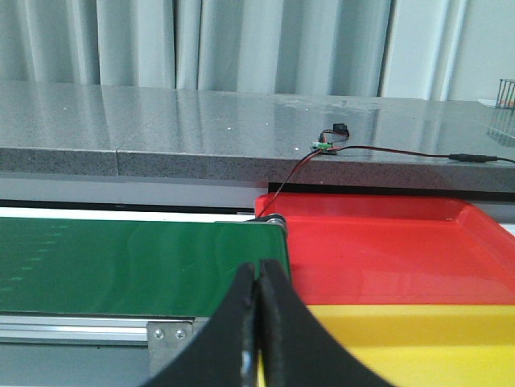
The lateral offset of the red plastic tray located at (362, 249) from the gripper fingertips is 13.5 cm right.
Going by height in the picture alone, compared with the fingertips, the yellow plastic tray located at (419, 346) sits lower.
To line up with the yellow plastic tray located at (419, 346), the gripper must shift right.
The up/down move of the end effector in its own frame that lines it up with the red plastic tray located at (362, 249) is 19.2 cm down.
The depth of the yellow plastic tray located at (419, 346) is 35.9 cm.
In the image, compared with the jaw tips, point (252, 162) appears higher.
